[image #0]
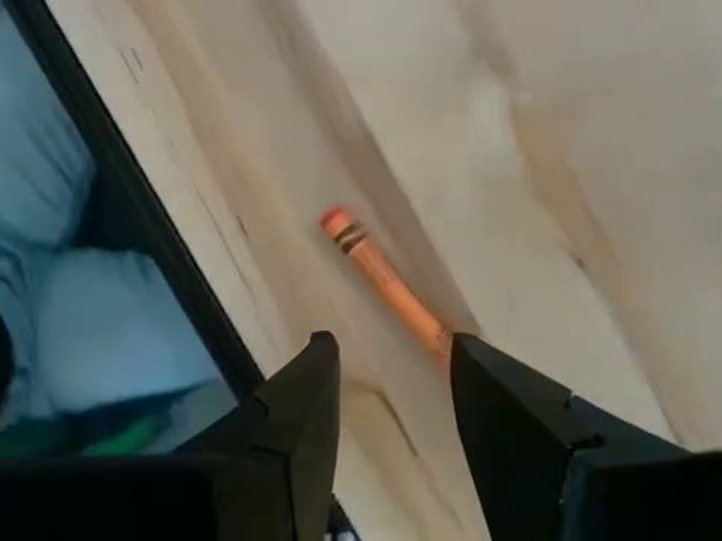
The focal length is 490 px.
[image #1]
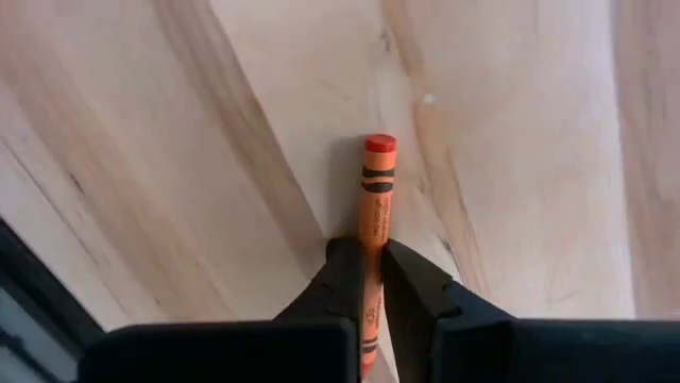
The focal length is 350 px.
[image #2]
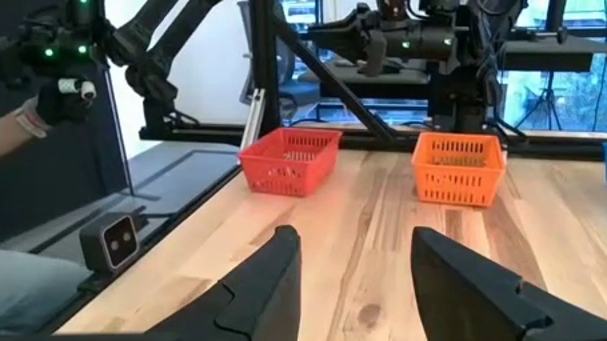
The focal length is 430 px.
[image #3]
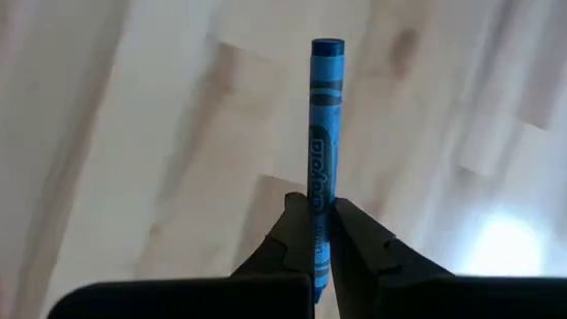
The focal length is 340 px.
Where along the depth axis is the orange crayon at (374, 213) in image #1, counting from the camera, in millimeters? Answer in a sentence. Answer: Along the camera's viewing axis, the orange crayon at (374, 213) in image #1 is 91 millimeters out.
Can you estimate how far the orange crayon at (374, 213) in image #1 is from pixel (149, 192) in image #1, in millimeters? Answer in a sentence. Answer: The vector from pixel (149, 192) in image #1 to the orange crayon at (374, 213) in image #1 has a length of 62 millimeters.
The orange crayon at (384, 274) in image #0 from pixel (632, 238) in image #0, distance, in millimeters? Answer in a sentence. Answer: The estimated distance from pixel (632, 238) in image #0 to the orange crayon at (384, 274) in image #0 is 71 millimeters.
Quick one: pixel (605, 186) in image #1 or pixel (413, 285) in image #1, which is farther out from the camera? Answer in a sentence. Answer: Comparing how far pixel (413, 285) in image #1 and pixel (605, 186) in image #1 are from the camera, the farther is pixel (605, 186) in image #1.
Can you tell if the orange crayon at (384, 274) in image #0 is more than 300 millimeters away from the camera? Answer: nope
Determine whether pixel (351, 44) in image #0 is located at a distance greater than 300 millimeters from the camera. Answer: nope
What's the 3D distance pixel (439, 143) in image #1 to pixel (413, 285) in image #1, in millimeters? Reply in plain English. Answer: Straight-line distance, pixel (439, 143) in image #1 to pixel (413, 285) in image #1: 38 millimeters.
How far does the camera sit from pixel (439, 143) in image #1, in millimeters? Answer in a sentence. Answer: The range from the camera to pixel (439, 143) in image #1 is 89 millimeters.
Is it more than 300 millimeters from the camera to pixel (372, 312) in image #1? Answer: nope
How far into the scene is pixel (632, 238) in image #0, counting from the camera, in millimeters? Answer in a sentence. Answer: The z-distance from the camera to pixel (632, 238) in image #0 is 125 millimeters.
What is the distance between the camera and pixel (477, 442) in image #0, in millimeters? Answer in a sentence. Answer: The camera's distance to pixel (477, 442) in image #0 comes out to 89 millimeters.
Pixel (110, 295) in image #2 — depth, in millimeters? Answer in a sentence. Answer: In camera coordinates, pixel (110, 295) in image #2 has a depth of 408 millimeters.
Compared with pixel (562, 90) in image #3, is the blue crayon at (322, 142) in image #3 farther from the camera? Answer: nope
